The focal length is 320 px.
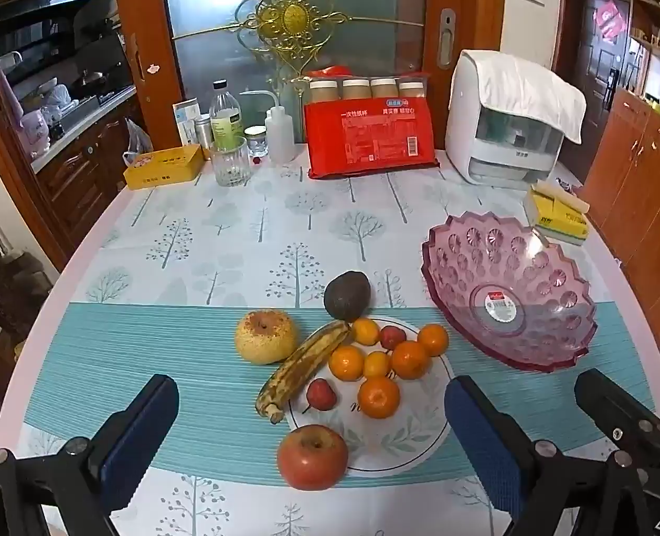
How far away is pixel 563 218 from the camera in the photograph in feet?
1.682

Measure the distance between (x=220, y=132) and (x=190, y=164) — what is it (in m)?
0.099

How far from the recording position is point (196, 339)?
15.37 inches

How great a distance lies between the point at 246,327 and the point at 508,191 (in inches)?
25.41

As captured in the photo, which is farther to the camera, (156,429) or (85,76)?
(85,76)

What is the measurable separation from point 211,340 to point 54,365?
27.3cm

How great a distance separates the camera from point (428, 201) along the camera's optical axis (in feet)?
1.989

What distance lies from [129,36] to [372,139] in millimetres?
665

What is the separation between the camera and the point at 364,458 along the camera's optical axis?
0.294 meters

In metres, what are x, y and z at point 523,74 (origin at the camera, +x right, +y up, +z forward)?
(0.392, 0.391, 0.473)

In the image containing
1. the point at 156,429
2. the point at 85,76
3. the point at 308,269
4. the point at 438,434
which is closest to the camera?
the point at 156,429

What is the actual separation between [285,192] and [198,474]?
51.2 cm

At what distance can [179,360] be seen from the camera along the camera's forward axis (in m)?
0.368

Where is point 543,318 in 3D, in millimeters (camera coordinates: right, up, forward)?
(319, -69, 400)

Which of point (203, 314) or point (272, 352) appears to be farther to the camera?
point (203, 314)

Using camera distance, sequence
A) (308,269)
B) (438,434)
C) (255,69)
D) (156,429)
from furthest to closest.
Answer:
(255,69)
(308,269)
(438,434)
(156,429)

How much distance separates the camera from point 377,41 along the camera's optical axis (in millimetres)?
628

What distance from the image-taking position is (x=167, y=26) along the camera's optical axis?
0.540 m

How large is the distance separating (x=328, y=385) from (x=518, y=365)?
209mm

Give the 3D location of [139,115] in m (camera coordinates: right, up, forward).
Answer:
(-1.219, 1.028, 1.678)

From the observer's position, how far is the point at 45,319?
0.396 m

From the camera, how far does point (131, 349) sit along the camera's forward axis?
0.373m

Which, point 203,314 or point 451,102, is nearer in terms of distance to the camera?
point 203,314
